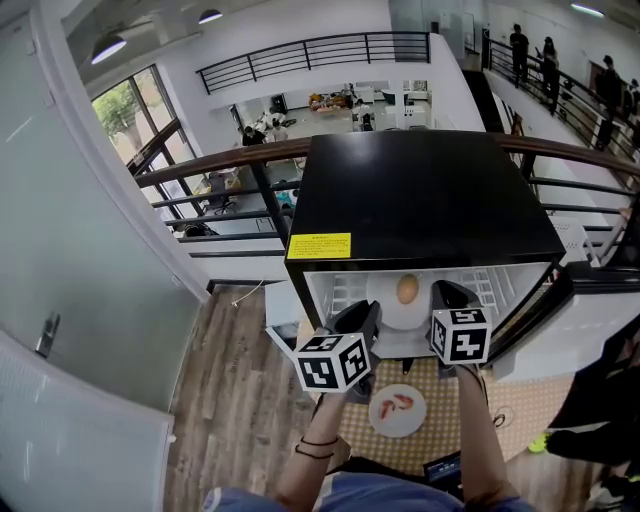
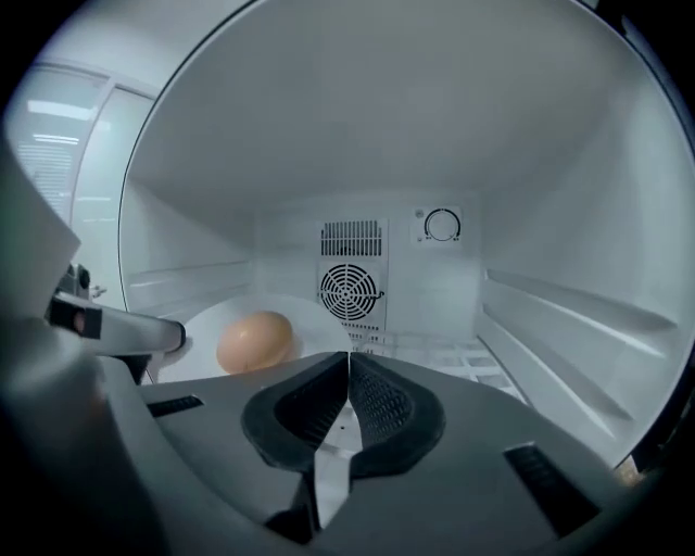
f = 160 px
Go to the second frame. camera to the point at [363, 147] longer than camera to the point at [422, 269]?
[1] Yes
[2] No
[2] No
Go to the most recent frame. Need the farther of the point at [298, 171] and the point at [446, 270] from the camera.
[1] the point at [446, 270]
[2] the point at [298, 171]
[1] the point at [446, 270]
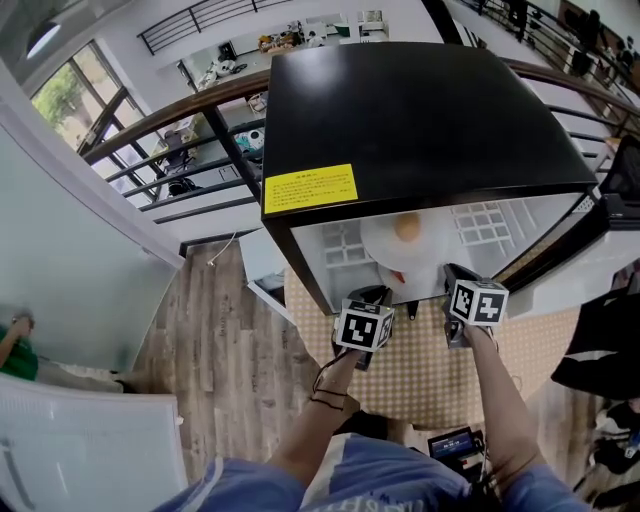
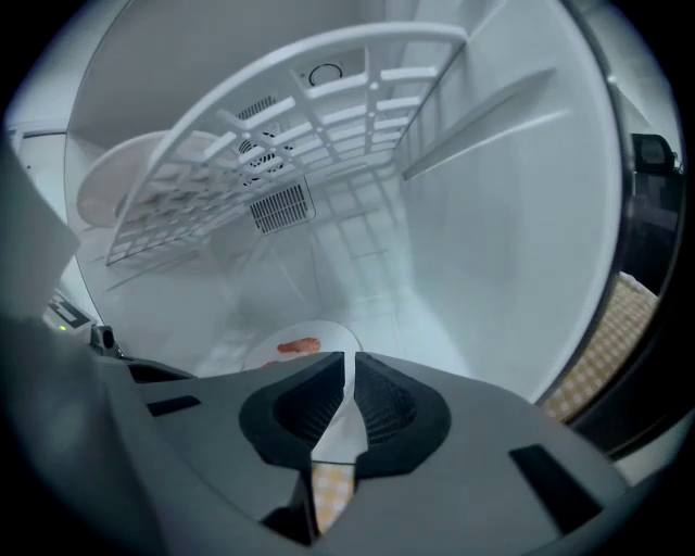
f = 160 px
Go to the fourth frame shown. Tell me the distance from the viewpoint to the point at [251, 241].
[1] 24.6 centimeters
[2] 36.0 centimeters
[1] 24.6 centimeters
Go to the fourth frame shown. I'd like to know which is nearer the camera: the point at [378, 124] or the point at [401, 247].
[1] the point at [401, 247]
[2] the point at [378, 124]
[2] the point at [378, 124]
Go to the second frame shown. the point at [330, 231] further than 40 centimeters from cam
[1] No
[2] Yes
[1] No
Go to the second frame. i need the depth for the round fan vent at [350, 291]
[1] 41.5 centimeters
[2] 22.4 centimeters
[2] 22.4 centimeters
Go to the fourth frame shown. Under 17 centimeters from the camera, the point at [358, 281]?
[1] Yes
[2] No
[2] No
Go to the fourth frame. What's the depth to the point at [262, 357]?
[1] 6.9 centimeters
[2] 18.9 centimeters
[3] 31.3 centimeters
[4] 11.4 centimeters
[2] 18.9 centimeters
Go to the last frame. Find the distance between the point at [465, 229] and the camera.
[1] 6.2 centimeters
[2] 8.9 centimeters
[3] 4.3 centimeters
[2] 8.9 centimeters
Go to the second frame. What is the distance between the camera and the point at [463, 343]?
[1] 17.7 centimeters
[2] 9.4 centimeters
[1] 17.7 centimeters
